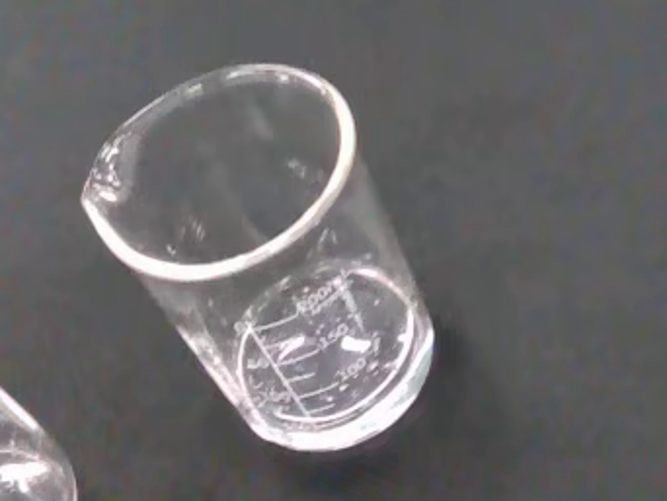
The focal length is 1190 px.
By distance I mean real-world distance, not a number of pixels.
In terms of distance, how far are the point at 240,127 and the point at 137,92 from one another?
0.158 meters

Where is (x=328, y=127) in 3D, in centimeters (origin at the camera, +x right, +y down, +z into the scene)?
(-0.1, -3.1, 29.7)

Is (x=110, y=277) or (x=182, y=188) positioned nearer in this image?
(x=182, y=188)

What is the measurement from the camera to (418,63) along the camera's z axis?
428 mm

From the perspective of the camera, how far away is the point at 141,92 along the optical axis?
1.509ft

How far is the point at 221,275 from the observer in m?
0.272

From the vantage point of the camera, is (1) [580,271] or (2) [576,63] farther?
(2) [576,63]

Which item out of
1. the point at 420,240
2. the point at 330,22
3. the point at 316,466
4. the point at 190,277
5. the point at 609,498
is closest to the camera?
the point at 190,277

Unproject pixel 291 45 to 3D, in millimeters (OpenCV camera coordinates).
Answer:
(-16, -78, 453)

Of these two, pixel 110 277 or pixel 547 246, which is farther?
pixel 110 277

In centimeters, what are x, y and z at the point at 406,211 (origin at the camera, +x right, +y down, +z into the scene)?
(2.4, -1.3, 38.9)

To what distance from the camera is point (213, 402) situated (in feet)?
1.206

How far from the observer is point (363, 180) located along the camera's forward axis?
0.960 feet

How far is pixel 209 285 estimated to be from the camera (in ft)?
0.908

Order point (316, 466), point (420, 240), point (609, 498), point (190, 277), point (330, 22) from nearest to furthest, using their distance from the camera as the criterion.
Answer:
point (190, 277)
point (609, 498)
point (316, 466)
point (420, 240)
point (330, 22)

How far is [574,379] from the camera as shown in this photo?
0.336 m

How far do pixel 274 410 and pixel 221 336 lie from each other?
0.038m

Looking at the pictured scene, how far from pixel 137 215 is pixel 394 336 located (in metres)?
0.076

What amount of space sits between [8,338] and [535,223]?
0.585 ft

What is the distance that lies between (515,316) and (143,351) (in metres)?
0.120

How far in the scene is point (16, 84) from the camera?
48.5 centimetres

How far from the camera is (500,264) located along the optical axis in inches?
14.41

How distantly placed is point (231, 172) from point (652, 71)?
15.8 centimetres
